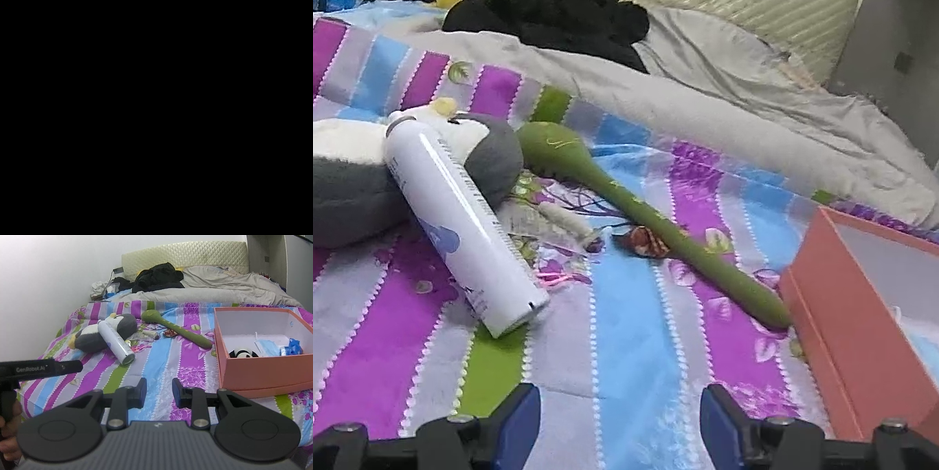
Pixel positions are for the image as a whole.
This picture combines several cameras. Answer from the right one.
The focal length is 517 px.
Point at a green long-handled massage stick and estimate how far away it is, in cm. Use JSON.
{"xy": [657, 228], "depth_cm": 64.0}
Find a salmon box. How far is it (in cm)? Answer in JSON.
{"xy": [884, 381], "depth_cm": 40.2}
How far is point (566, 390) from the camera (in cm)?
41.5
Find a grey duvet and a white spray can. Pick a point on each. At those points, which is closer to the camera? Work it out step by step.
Grey duvet: at (726, 72), depth ≈ 115.8 cm
White spray can: at (463, 228), depth ≈ 43.8 cm
Comparison: 43.8 < 115.8
Answer: white spray can
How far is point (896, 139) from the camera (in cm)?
130.7
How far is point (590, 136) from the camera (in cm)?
79.9
